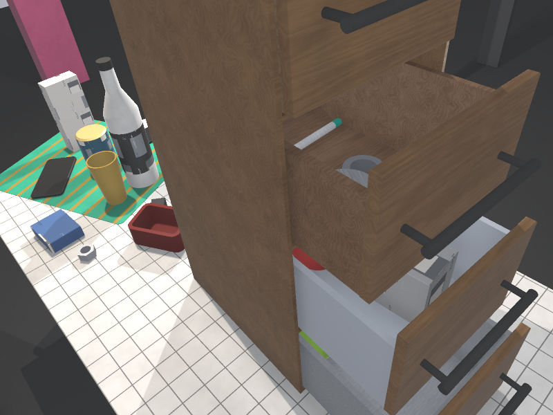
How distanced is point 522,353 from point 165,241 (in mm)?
650

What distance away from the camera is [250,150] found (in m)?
0.419

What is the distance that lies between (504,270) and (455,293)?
4.20 inches

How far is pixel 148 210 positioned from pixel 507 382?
72.1cm

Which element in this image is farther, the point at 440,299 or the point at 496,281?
the point at 496,281

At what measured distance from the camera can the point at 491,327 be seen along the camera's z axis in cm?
58.8

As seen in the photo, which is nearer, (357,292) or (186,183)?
(357,292)

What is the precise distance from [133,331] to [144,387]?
0.361 feet

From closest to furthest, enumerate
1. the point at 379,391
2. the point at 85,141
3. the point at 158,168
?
the point at 379,391 → the point at 85,141 → the point at 158,168

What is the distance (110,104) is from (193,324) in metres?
0.495

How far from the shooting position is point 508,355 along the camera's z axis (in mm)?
531

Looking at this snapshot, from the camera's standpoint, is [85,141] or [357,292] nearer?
[357,292]

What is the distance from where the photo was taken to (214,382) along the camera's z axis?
2.248 ft

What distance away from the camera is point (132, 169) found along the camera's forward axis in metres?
1.033

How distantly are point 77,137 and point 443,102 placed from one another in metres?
0.867

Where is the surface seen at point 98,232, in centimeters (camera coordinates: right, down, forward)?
(-38.4, 5.4, 96.3)

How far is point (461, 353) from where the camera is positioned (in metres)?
0.663

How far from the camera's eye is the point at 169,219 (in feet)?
3.150

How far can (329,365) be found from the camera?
1.838 feet

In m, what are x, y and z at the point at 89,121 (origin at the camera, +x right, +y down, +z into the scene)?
(-0.505, -0.233, 1.206)

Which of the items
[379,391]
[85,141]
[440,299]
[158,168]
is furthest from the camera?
[158,168]

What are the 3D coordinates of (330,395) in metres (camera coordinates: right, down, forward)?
(0.071, 0.251, 0.595)

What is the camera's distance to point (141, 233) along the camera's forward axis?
0.895 metres
